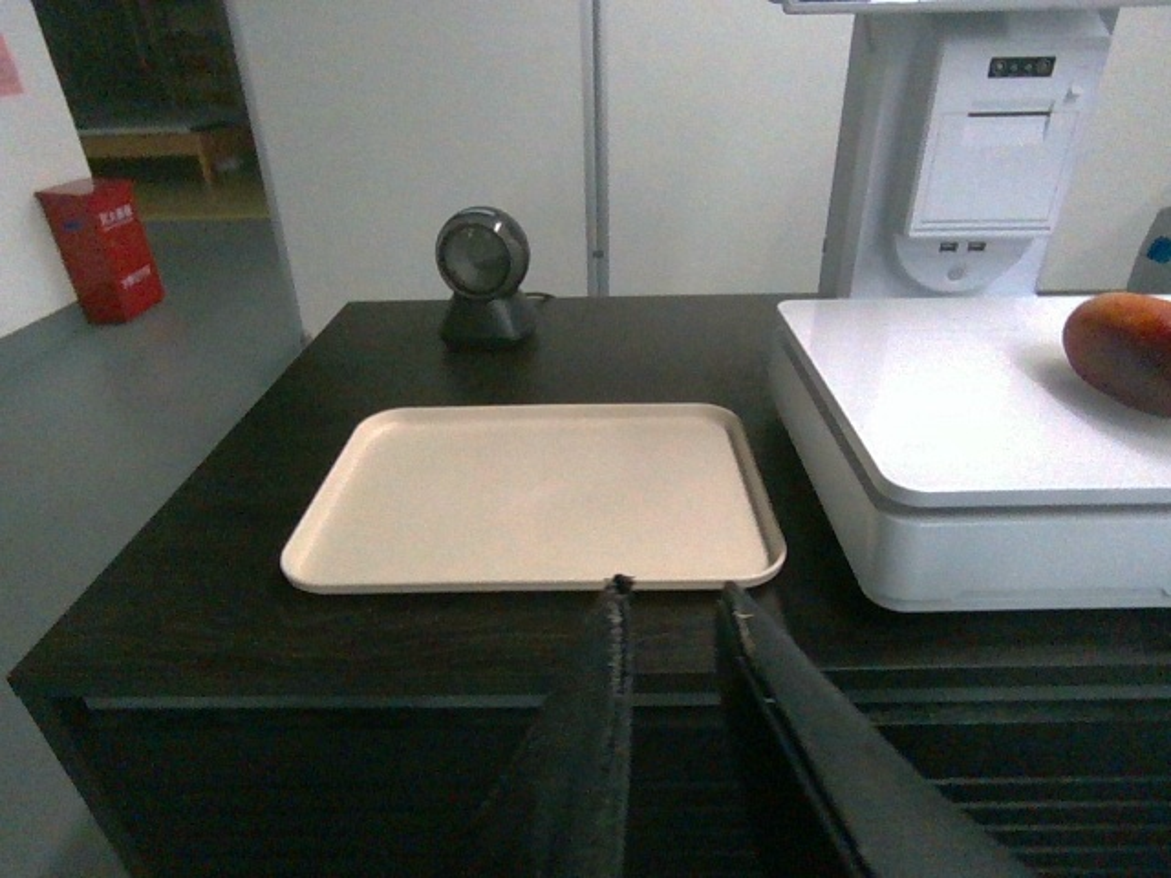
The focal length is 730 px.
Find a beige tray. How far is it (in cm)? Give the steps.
Pixel: (502, 498)
Endpoints: (312, 501), (766, 495)
Span in the image = √((766 − 312)² + (501 − 495)²) = 454 px
Real span ≈ 30.2 cm
Distance from the camera = focal length × real span / span in the image = 730 × 30.2 / 454 = 48.6 cm
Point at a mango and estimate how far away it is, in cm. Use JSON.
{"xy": [1117, 337], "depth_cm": 40.5}
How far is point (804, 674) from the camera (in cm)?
7.8
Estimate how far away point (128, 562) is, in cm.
45.3
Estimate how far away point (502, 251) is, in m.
0.708
